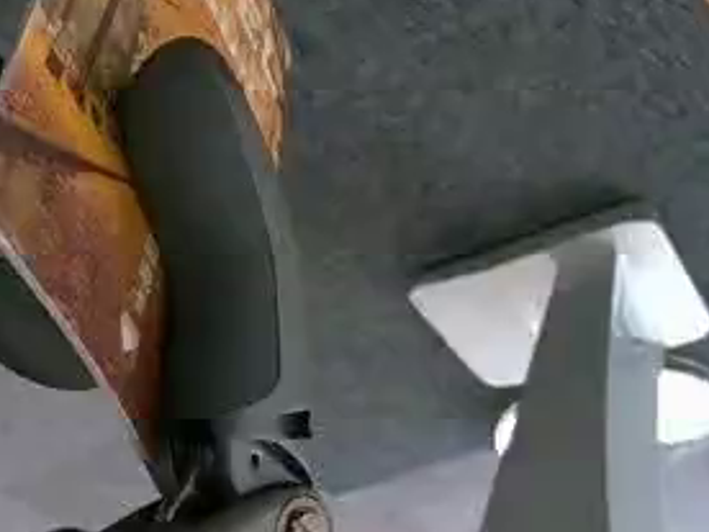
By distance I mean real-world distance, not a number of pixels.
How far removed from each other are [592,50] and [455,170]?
0.754 feet

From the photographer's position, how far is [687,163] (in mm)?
1439

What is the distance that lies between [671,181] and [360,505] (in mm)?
959

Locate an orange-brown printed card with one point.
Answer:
(122,106)

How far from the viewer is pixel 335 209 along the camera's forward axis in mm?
1476

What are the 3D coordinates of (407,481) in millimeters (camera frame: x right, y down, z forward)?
(93, 402, 2069)

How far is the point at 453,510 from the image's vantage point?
85.78 inches

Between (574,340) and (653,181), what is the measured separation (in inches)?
8.80

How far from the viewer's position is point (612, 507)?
1.28 meters

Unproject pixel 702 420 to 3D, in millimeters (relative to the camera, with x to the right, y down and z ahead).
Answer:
(571, 260, 1910)

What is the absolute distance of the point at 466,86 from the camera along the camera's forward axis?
1.32m

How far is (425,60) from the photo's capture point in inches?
50.77

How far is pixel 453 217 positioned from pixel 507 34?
304 mm

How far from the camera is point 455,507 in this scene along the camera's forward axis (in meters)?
2.17

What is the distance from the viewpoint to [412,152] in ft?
4.61
